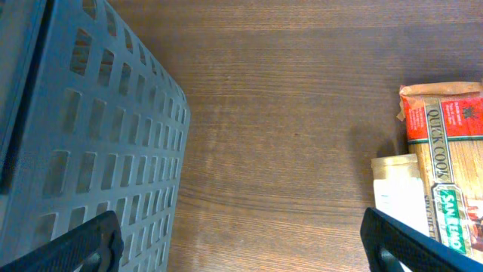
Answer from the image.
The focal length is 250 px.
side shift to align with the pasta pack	23.8 cm right.
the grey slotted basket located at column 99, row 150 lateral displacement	10.1 cm left.
